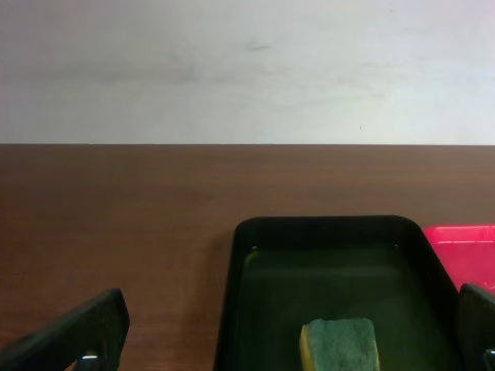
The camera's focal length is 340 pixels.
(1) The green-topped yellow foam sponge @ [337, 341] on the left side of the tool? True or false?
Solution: false
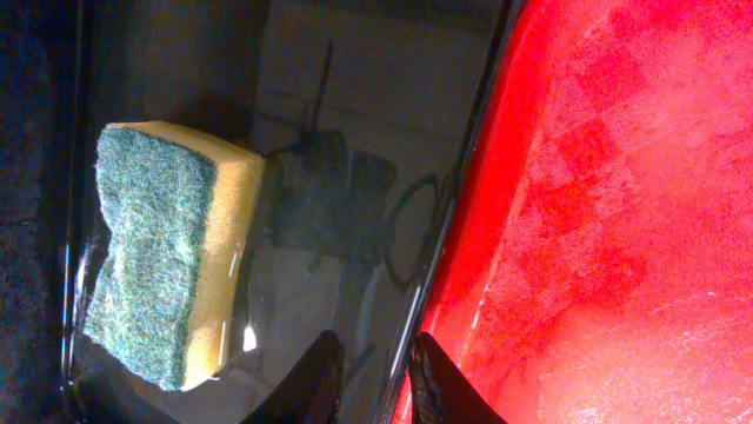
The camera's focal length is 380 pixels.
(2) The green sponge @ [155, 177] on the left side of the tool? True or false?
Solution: true
